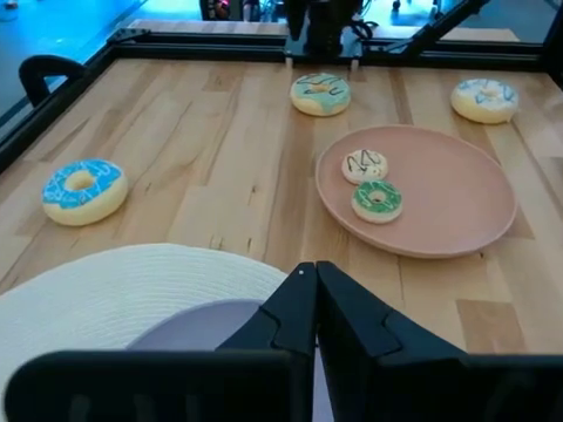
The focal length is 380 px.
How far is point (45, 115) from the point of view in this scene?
51.3 cm

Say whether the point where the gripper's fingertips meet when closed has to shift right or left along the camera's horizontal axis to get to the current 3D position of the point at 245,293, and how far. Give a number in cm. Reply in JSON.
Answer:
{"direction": "left", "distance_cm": 4.0}

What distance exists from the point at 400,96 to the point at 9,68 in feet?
10.197

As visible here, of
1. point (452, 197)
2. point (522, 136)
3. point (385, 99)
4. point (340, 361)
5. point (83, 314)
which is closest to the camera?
point (340, 361)

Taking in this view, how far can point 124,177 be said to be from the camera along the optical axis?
40.1 centimetres

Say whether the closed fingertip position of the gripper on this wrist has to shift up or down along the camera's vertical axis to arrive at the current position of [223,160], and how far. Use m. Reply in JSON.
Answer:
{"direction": "up", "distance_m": 0.081}

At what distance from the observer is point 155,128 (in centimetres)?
50.6

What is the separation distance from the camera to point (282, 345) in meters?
0.061

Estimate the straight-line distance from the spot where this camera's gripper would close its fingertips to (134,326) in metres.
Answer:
0.237

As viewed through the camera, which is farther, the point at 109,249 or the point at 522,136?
the point at 522,136

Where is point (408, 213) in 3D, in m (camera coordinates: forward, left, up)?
(0.374, -0.126, -0.003)

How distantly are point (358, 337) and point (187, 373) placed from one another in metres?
0.038

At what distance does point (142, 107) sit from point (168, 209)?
0.227 m

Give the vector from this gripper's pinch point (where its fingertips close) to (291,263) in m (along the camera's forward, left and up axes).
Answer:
(0.233, 0.002, -0.027)

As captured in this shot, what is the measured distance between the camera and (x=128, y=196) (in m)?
0.410

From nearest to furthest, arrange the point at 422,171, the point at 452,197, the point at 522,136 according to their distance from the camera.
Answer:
the point at 452,197 < the point at 422,171 < the point at 522,136

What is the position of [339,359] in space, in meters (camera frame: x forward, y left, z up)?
(0.078, -0.012, -0.031)

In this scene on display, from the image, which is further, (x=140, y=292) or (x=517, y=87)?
(x=517, y=87)

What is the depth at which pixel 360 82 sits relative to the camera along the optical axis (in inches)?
23.21

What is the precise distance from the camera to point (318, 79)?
1.763 ft

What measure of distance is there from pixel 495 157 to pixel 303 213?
25.0 centimetres

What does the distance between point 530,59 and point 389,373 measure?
721mm

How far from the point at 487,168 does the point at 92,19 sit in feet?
12.802

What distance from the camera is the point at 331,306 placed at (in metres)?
0.082

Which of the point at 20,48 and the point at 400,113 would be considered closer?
the point at 400,113

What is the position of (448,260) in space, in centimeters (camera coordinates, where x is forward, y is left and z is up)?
(34.1, -15.1, -4.5)

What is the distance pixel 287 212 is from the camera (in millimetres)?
388
